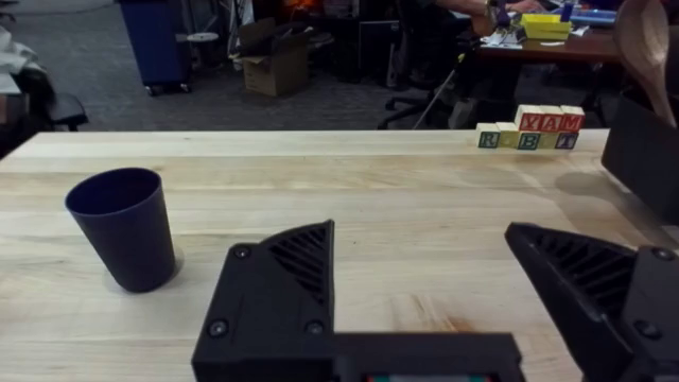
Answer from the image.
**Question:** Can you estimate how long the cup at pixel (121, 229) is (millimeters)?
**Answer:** Around 119 mm, longest side.

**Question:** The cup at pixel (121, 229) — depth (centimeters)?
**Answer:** The camera is 31.6 cm from the cup at pixel (121, 229).

